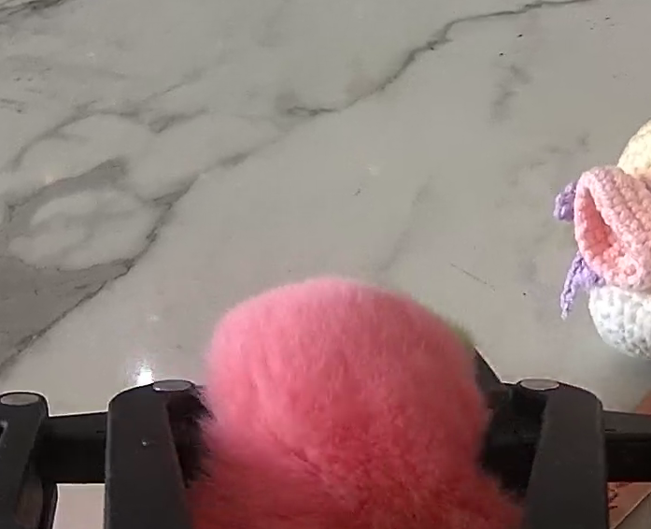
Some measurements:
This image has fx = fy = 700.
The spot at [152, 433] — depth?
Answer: 3.6 inches
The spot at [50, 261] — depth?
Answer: 8.9 inches
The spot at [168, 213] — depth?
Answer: 9.5 inches
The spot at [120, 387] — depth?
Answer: 7.5 inches
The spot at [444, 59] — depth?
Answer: 12.1 inches
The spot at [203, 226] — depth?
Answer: 9.3 inches
